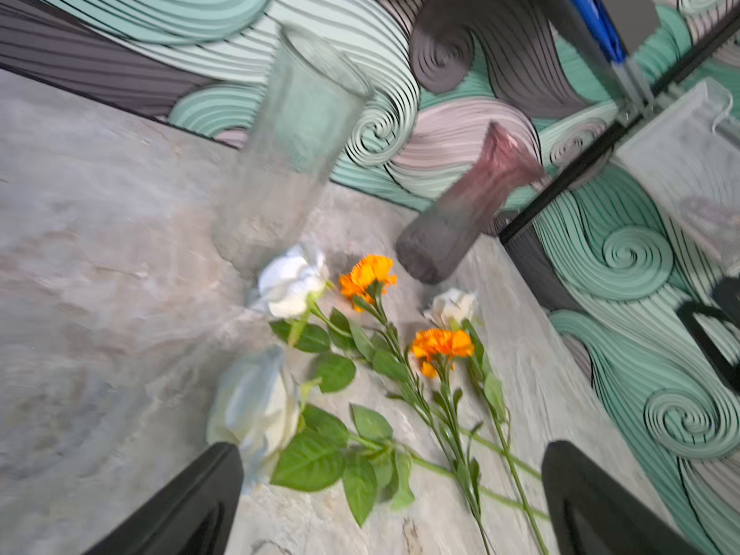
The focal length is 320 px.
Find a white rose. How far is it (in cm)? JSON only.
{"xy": [455, 304], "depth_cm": 42.0}
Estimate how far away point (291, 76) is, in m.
0.22
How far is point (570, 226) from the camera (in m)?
0.75
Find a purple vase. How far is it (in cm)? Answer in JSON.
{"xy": [436, 241], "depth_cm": 46.8}
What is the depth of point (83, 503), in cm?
17.7
